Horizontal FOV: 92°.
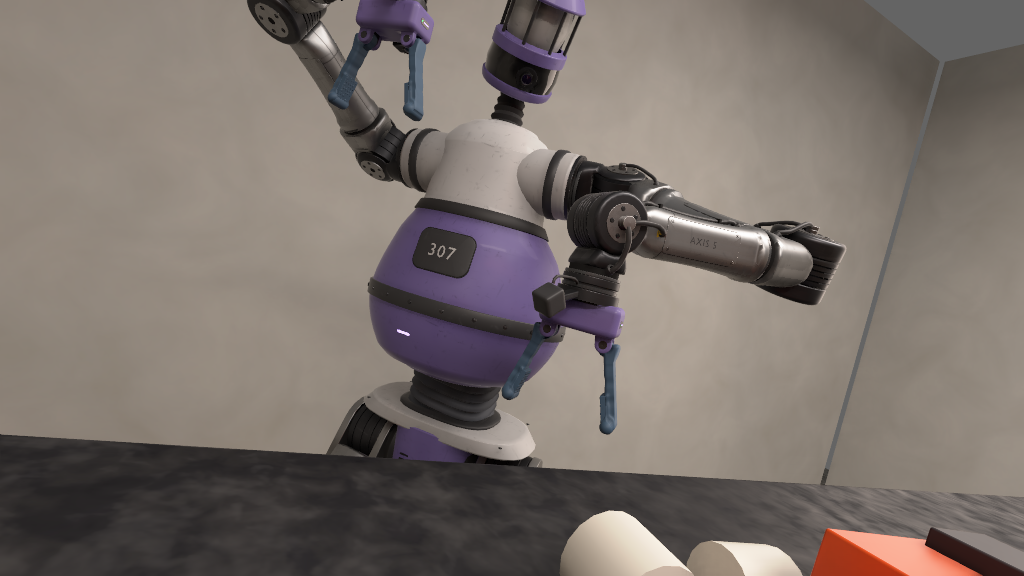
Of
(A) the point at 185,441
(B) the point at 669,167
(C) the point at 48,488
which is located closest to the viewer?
(C) the point at 48,488

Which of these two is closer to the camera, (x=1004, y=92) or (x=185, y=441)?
(x=185, y=441)

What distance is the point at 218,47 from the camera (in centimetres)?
170.0

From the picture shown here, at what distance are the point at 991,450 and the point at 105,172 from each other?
4.325 metres

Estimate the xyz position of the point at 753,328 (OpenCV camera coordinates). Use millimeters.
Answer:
(1447, 243, 2985)

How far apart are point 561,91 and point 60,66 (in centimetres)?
178.0

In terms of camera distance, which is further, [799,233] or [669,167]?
[669,167]

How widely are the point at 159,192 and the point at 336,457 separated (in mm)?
1624

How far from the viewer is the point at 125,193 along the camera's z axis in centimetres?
165.1

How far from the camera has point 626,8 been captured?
2.328 meters

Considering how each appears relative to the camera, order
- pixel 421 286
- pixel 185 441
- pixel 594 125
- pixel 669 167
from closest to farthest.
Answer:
1. pixel 421 286
2. pixel 185 441
3. pixel 594 125
4. pixel 669 167

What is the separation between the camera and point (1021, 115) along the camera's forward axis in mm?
2945

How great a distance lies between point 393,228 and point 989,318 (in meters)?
3.379

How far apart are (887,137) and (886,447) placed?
2.009 m

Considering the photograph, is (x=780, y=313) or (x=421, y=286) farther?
(x=780, y=313)

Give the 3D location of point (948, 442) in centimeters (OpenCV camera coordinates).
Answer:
(256.4, 90.8, 292.6)

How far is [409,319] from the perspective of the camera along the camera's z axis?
905mm

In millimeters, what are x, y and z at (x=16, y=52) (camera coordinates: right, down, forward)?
(-1487, -707, 1495)

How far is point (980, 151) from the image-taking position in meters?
3.085

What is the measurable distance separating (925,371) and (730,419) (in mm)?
1283

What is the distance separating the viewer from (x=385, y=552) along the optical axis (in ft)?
1.261

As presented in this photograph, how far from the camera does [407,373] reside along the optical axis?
2.136m

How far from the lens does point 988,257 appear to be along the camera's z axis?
2942 mm
